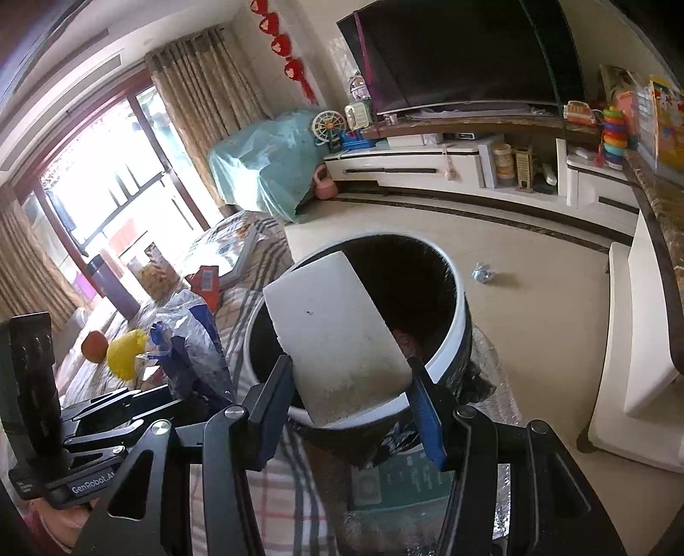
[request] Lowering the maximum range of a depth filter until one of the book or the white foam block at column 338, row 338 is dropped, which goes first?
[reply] The book
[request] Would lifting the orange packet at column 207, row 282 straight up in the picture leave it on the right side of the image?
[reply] No
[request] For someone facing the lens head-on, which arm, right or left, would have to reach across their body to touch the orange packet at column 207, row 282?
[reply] Left
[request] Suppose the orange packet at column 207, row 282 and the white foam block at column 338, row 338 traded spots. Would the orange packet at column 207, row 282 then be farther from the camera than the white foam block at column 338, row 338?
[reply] No
